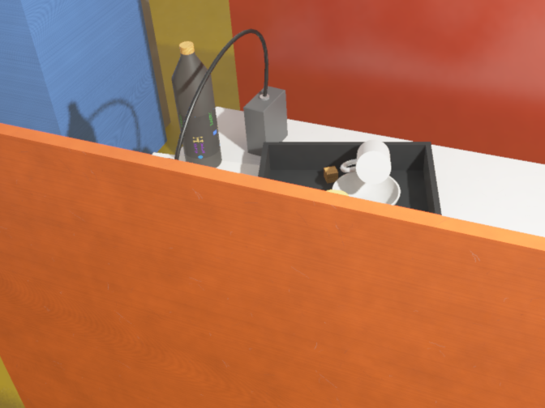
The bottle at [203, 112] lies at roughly 1.59 meters from the camera.
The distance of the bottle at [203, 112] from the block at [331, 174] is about 0.32 meters.
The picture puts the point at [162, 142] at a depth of 2.89 meters.
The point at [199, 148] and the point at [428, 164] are 0.52 meters apart.
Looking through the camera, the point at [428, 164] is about 1.53 meters away.
